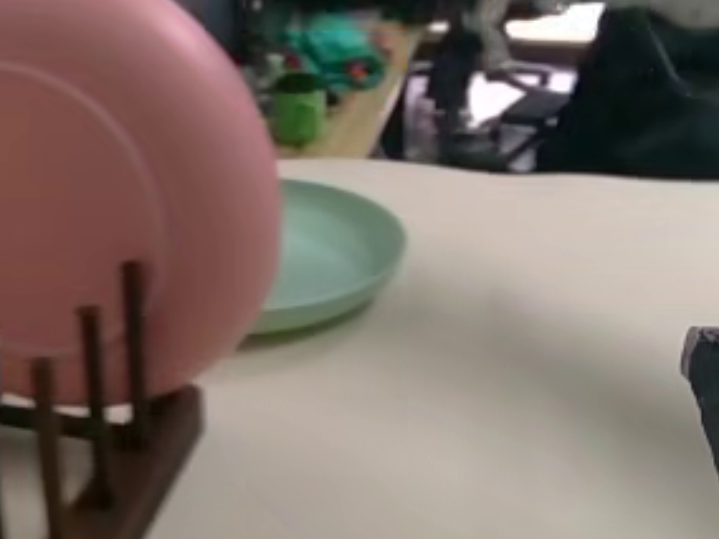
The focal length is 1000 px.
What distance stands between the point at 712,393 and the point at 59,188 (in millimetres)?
257

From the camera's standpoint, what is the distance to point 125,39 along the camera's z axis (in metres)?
0.30

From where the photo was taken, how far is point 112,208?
322mm

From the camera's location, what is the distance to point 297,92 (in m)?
1.15

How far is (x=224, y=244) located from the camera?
1.077 feet

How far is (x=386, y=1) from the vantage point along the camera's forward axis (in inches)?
17.55

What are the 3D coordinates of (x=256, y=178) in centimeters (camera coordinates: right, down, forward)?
(-3.4, -3.0, 32.9)

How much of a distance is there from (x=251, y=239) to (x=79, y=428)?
0.335 feet

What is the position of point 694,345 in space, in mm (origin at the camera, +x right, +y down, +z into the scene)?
(35, 8, 109)

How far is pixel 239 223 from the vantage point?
12.88 inches

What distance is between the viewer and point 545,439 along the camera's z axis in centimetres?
40.8

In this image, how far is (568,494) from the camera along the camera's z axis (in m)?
0.38

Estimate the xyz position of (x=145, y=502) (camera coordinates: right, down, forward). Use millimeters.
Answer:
(-73, 80, 336)

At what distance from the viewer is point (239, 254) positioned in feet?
1.09

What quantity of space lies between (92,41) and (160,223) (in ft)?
0.20
